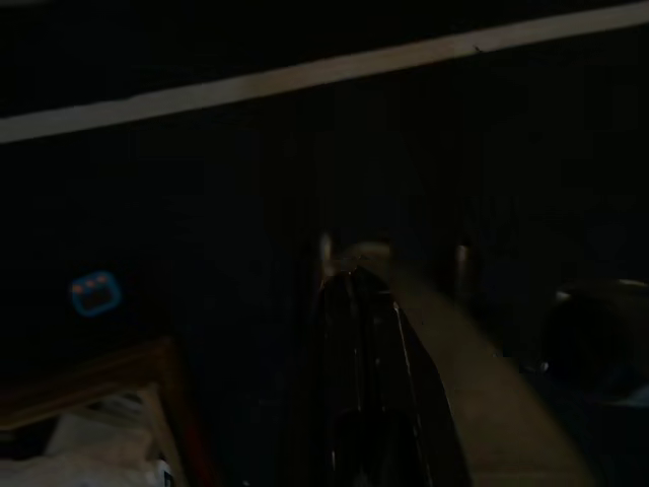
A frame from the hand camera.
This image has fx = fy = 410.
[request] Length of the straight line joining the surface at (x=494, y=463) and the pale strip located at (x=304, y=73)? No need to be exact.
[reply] Around 23 in.
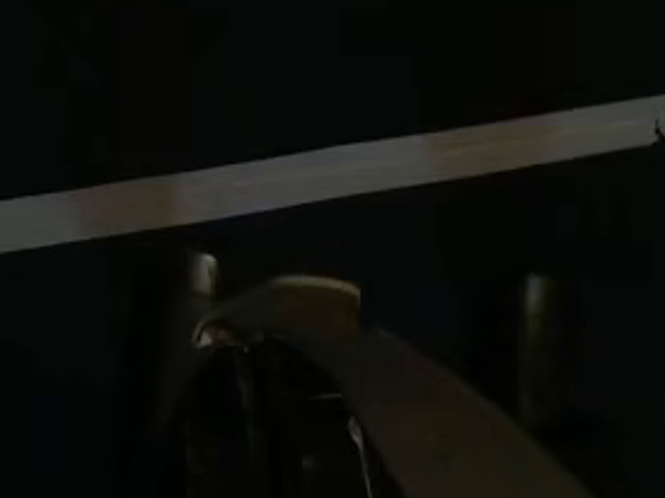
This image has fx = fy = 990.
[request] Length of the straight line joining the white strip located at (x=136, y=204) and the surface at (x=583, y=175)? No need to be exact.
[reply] Around 12 in.
